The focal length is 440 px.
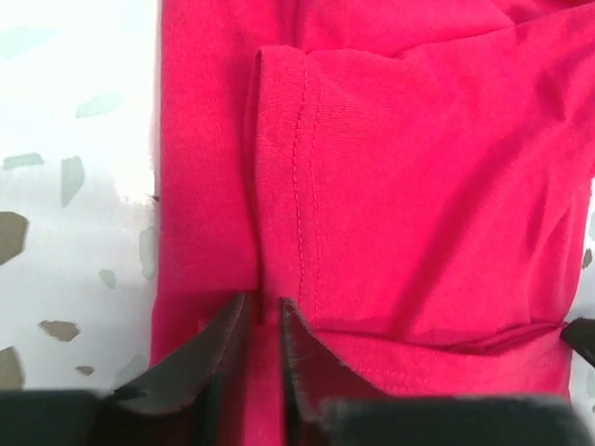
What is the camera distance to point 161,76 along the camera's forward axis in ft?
0.458

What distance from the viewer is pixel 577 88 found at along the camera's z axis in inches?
7.41

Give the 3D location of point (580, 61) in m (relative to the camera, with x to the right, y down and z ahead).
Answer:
(0.119, -0.068, 0.187)

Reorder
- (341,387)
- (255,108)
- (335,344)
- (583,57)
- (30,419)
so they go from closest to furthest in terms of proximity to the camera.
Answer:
1. (30,419)
2. (341,387)
3. (255,108)
4. (335,344)
5. (583,57)

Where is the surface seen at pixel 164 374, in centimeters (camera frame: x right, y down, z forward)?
(-2.5, 2.8, 8.0)

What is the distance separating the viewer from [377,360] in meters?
0.169

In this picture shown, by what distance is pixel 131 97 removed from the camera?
0.138 m

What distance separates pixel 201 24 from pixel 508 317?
7.13 inches

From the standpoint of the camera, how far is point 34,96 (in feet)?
0.414

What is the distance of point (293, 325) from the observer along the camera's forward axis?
0.111 m

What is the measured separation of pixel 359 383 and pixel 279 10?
125 millimetres

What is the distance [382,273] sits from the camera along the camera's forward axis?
0.576 feet

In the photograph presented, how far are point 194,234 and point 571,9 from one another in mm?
181

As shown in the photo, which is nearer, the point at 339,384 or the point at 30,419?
the point at 30,419

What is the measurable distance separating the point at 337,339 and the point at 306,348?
0.071 m

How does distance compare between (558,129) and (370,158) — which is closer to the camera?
(370,158)

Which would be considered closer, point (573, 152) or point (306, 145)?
point (306, 145)

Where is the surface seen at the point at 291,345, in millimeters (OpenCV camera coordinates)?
(-1, 27, 98)

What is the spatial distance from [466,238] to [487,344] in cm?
5.4

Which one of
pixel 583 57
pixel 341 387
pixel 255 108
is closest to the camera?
pixel 341 387

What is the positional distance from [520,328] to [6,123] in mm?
226

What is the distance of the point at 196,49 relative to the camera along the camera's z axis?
141mm

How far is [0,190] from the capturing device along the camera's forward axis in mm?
124
